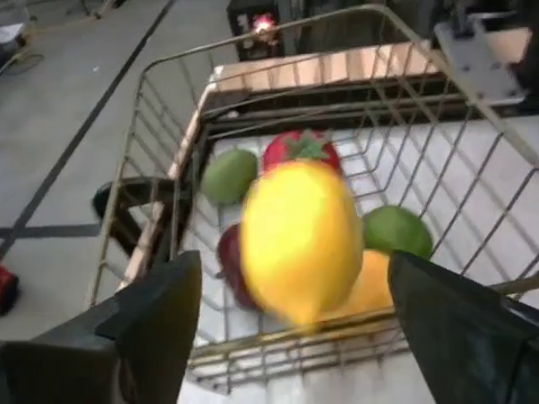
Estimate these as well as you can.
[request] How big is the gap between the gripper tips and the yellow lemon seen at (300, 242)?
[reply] 0.026 m
